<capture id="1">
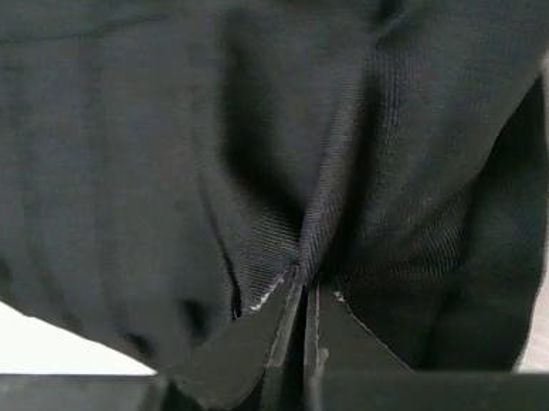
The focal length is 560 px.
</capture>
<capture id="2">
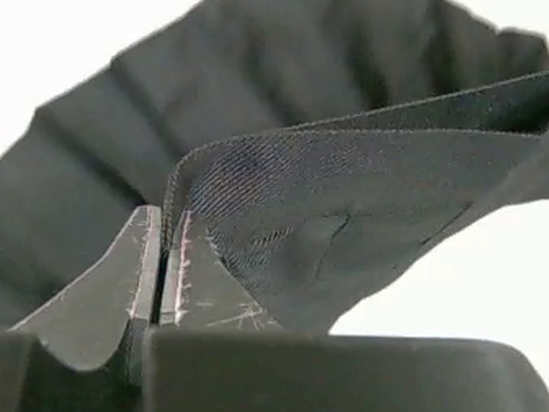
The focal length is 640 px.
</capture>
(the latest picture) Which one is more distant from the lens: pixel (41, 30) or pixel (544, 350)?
Pixel (544, 350).
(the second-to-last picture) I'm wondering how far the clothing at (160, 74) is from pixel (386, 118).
Approximately 10.3 centimeters.
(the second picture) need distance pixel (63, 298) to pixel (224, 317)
Approximately 2.4 centimeters.
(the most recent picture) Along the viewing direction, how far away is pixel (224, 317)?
Approximately 8.4 centimeters.
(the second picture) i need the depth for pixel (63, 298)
Approximately 9.0 centimeters.
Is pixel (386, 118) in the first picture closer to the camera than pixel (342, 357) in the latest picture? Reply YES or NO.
NO.
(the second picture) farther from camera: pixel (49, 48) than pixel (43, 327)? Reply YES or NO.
YES.
